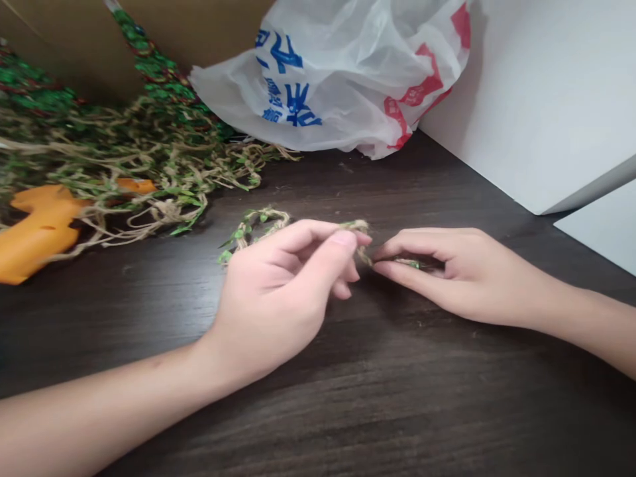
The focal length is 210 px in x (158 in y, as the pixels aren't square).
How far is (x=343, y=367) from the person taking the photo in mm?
153

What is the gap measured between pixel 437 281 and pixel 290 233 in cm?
10.7

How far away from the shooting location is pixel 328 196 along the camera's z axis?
279 mm

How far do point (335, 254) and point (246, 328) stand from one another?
6.6 centimetres

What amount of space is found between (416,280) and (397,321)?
0.057m

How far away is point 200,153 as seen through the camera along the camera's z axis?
32.7 cm

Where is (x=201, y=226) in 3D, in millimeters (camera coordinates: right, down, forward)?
(-133, -18, 268)

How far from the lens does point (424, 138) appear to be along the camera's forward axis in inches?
13.92

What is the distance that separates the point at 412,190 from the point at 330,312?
0.227 metres

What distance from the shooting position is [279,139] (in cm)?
32.0

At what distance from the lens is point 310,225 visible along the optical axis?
0.448 feet

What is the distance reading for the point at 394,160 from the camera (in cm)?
31.8

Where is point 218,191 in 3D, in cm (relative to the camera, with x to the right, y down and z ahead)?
(-13.1, -8.2, 30.7)

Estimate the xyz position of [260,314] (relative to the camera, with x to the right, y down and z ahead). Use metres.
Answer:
(-0.028, 0.050, 0.109)

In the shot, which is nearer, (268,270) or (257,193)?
(268,270)

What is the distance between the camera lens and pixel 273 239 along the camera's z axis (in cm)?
12.9

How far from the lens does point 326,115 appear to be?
274 mm

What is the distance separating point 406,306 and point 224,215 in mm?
243

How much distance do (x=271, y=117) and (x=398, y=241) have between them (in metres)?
0.252
